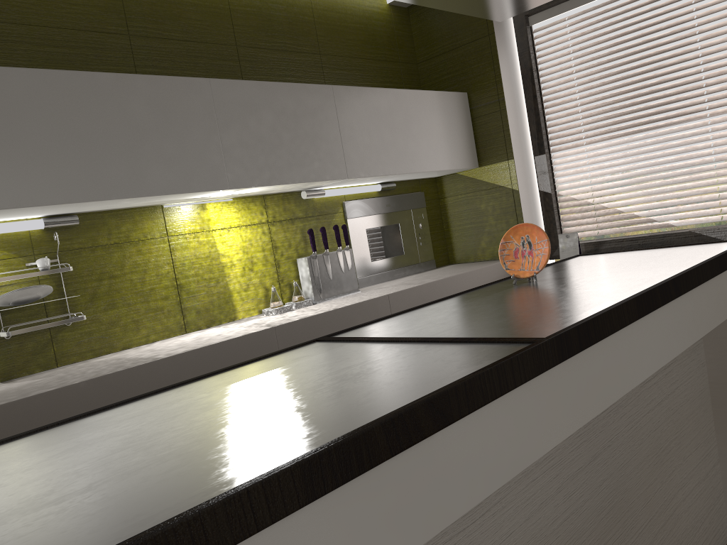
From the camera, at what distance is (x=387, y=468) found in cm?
85

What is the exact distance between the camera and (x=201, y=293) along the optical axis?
2.70 meters

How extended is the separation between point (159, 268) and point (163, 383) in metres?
0.66

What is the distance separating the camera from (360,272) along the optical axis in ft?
11.0

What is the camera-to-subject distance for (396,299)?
9.44 ft

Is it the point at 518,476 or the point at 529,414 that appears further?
the point at 518,476

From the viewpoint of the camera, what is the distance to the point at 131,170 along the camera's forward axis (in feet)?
7.13

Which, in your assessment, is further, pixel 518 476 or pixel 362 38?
pixel 362 38

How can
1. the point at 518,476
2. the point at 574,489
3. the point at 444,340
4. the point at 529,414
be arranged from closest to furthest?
the point at 529,414 < the point at 444,340 < the point at 518,476 < the point at 574,489

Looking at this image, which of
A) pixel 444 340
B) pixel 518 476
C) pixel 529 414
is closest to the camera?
pixel 529 414

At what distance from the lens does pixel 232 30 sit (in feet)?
9.54

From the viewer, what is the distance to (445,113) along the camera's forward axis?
3.45 m

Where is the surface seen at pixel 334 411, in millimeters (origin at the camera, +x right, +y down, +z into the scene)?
(-44, 208, 940)

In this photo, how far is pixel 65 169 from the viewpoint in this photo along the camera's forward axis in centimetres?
202

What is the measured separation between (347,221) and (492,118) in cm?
103

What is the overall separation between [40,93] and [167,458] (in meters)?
1.59

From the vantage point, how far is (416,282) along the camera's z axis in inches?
125

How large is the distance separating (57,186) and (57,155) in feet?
0.33

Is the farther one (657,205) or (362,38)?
(362,38)

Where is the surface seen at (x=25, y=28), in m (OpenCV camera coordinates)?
(-1.22, -0.88, 2.28)

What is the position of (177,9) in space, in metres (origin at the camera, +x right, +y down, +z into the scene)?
(-0.80, -1.14, 2.72)

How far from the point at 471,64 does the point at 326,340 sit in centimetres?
251

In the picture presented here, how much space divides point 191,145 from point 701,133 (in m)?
2.33
